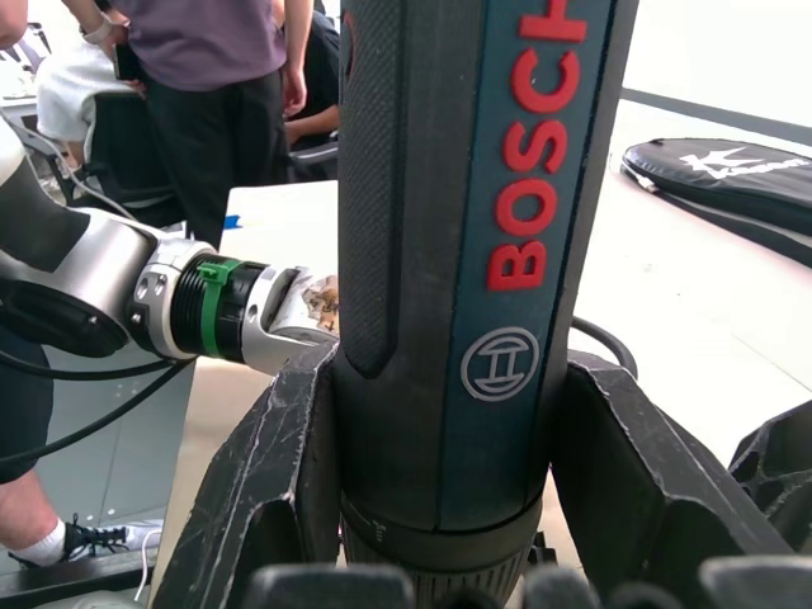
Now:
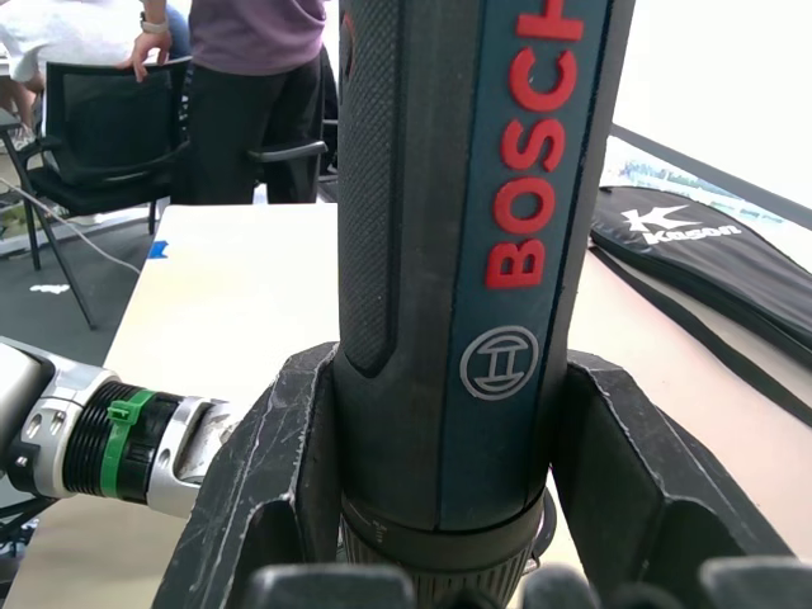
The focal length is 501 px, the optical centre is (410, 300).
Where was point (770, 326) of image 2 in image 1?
out of view
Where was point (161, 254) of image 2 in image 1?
[236, 225]
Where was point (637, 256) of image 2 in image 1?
[705, 192]
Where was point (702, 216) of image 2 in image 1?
[763, 154]
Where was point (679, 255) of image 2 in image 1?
[752, 184]
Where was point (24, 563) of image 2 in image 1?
[176, 468]
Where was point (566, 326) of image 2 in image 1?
on the gripper
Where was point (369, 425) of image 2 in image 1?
on the gripper
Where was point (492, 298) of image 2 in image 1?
on the gripper
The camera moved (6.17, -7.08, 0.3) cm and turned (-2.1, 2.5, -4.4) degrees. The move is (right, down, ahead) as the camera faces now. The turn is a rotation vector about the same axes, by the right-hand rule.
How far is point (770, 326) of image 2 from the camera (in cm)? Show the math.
Same point in image 1: out of view, so can't triangulate
Estimated depth ≈ 47.8 cm
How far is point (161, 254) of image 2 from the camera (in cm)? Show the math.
Same point in image 1: (236, 225)
Lens distortion: small
With the camera's turn undone = (236, 225) rotated by (2.1, -2.5, 4.4) degrees = (217, 190)
Disparity in y = 190 − 254 = -64 px
Pixels from centre = 190 − 300 = -110 px
Depth = (focal length × move down − pixels from centre × move ahead) / disparity = (501 × (-7.08) − (-110) × 0.3) / (-64) = (-3547.08 − (-33)) / (-64) = -3514.08 / (-64) = 54.9 cm
